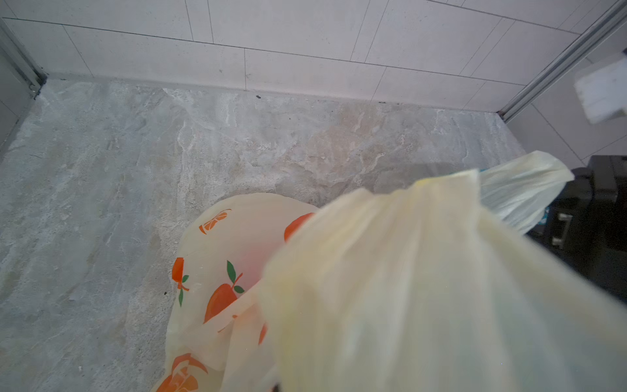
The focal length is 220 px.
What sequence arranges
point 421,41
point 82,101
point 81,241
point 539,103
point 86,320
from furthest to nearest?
point 539,103
point 421,41
point 82,101
point 81,241
point 86,320

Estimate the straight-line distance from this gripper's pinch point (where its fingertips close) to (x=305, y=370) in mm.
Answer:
25

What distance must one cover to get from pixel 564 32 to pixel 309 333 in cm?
78.2

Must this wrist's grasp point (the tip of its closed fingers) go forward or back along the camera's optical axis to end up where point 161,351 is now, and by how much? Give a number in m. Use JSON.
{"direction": "forward", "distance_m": 0.154}

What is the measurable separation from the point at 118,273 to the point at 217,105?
1.034 feet

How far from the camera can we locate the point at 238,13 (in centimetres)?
39.5

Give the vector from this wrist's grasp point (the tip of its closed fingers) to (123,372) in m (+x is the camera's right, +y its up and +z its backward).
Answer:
(-0.198, -0.122, -0.141)

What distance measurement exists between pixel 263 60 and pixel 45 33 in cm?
37.2

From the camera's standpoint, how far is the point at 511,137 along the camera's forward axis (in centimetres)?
58.7

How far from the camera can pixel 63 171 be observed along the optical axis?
1.055ft

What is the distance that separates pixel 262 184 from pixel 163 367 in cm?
25.4

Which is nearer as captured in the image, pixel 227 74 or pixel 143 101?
pixel 143 101

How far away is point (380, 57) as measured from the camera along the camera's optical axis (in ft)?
1.569

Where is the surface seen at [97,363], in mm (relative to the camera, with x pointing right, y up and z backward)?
(-225, -163, -235)

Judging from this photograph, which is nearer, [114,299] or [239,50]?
[114,299]

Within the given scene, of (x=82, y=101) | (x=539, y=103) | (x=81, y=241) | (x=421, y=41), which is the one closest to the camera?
(x=81, y=241)

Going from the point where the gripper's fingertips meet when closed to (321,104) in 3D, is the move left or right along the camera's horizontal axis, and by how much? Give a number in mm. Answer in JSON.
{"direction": "right", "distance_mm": 34}

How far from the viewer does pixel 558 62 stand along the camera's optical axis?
1.740 feet

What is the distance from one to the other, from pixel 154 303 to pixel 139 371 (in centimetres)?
6.5

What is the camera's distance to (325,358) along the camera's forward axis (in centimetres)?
14.6

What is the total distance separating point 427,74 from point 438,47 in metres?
0.057

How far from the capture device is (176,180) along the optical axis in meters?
0.348

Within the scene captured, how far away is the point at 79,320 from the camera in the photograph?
24.9 cm

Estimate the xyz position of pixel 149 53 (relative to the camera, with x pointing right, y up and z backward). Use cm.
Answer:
(-30.8, 27.4, -42.8)

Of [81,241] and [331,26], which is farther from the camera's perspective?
[331,26]

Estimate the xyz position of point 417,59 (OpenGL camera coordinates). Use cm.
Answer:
(24.9, 30.1, -49.0)

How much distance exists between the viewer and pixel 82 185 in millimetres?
317
